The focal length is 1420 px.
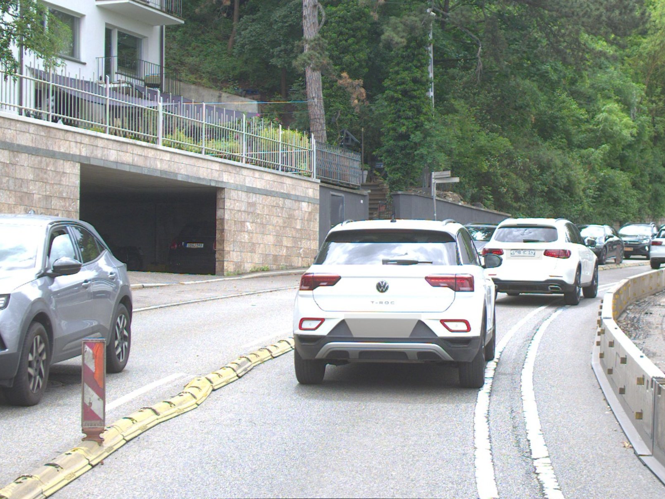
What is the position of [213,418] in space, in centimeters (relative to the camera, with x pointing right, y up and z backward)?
(-93, -131, -1113)

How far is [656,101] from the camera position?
79.6 m

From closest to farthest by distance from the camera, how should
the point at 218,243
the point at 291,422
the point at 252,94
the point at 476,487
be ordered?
the point at 476,487
the point at 291,422
the point at 218,243
the point at 252,94

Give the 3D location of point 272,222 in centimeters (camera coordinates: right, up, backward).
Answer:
(-156, 69, -3680)

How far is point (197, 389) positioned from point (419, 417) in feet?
7.18

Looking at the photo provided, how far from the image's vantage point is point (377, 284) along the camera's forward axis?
1234 cm

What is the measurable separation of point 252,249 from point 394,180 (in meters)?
15.4

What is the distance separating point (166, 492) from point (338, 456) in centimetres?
178

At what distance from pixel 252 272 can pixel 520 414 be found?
80.1 feet

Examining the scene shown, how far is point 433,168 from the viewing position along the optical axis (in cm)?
5105

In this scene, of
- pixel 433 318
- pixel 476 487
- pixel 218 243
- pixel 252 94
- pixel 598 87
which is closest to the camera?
pixel 476 487

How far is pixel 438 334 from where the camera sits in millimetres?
12137

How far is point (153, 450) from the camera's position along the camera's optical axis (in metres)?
9.56

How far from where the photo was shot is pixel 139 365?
14.5m

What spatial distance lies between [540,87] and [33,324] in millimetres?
56116

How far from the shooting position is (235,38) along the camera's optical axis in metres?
60.2

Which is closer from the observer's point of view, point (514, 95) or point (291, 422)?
point (291, 422)

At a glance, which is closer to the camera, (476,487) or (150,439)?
(476,487)

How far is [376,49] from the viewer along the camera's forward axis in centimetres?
4943

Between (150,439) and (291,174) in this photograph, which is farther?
(291,174)

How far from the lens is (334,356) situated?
12.4 meters

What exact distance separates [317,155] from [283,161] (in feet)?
7.91

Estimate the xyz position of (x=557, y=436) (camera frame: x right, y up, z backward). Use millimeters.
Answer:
(1650, -1359, -10471)
